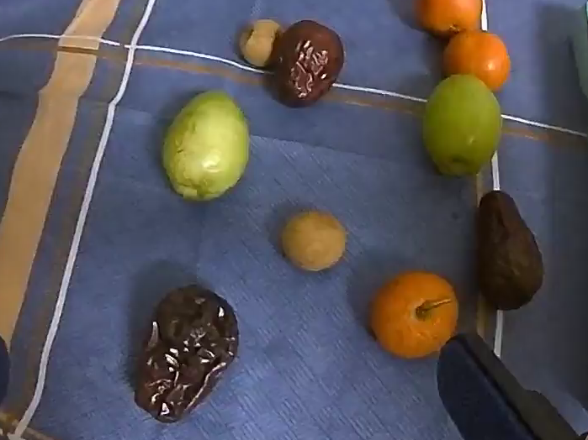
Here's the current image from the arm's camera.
Drawing a vertical line through the pale green guava, how many of the green round fruit at pixel x=461, y=123 and the pale green guava lie strictly to its right in the picture: none or one?
Options: none | one
one
Reading the picture as a north-up map, is the pale green guava further south than the dark avocado?
Options: yes | no
no
Sweeping sideways from the photo's centre, which direction gets you to the pale green guava before you hit the edge, right or left?
Options: left | right
left
Which is safer from a crop that removes the bottom part of the photo, the dark avocado or the pale green guava?
Options: the pale green guava | the dark avocado
the pale green guava
